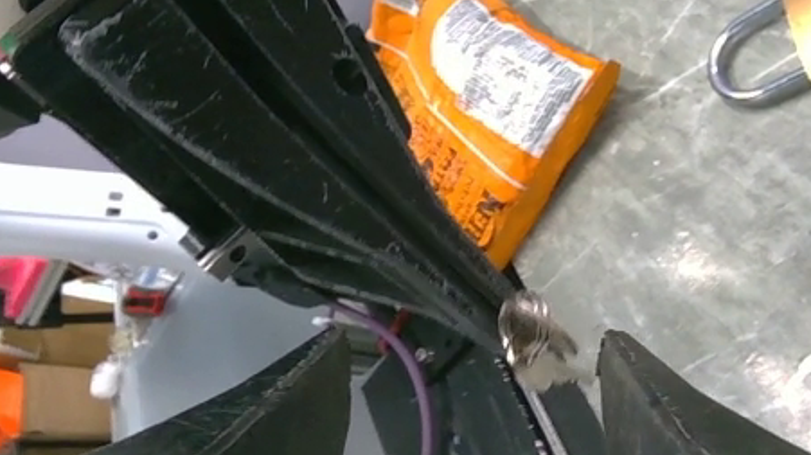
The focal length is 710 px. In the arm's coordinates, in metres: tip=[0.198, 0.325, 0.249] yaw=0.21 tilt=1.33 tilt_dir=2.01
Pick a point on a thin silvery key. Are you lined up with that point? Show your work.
Thin silvery key: pixel (542, 349)
Where the gripper would land if lowered vertically: (542, 359)
Error right in the picture: about -0.001 m
Error up in the picture: about 0.002 m
Picture right, in the arm's axes = (cos(yaw), sin(yaw)) = (cos(0.21), sin(0.21)) = (0.978, 0.208)
Picture up, in the arm's axes = (-sin(yaw), cos(yaw)) = (-0.208, 0.978)
Move = error right * picture right + error up * picture up = -0.001 * (0.978, 0.208) + 0.002 * (-0.208, 0.978) = (-0.001, 0.002) m
New position = tip + move = (0.198, 0.325) + (-0.001, 0.002) = (0.197, 0.327) m
Distance to move = sqrt((-0.001)^2 + 0.002^2) = 0.002 m
Lined up (within 0.02 m)? 0.002 < 0.02, so yes
